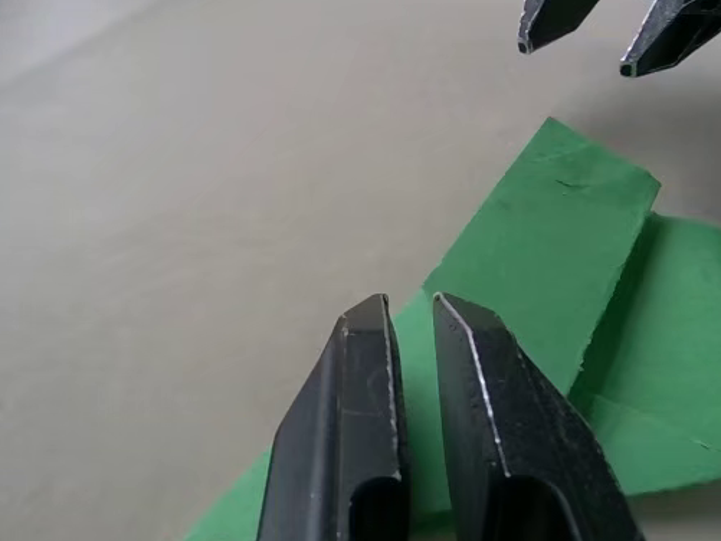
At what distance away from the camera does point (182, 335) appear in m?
0.116

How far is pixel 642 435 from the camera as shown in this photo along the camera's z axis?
0.325ft

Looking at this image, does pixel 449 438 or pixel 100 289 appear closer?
pixel 449 438

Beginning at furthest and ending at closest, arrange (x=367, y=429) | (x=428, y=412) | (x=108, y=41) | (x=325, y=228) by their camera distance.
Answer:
(x=108, y=41)
(x=325, y=228)
(x=428, y=412)
(x=367, y=429)

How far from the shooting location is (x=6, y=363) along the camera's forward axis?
0.360ft

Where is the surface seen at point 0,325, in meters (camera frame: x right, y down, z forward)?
(-0.073, 0.011, 0.115)

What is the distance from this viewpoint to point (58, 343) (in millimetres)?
113

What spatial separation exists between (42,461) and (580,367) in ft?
0.325

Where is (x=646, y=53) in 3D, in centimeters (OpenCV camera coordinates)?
(7.4, -5.6, 14.5)

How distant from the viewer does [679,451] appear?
9.8 centimetres

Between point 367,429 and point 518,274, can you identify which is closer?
point 367,429

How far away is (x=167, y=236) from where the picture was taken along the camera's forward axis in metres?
0.134

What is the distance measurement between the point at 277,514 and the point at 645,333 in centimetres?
8.9

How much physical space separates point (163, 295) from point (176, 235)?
1.8 cm

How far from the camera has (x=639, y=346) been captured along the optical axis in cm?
11.3

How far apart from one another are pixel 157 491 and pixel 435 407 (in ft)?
0.159

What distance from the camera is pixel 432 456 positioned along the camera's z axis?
3.42 inches

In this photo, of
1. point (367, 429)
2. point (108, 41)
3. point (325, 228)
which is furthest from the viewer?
point (108, 41)

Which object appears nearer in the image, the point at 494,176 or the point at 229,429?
the point at 229,429

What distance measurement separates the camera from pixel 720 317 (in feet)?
0.394

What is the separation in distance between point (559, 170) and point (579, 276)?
3.9cm

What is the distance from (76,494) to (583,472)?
8.0cm

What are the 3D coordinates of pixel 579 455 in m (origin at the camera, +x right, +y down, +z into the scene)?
(0.024, 0.021, 0.062)
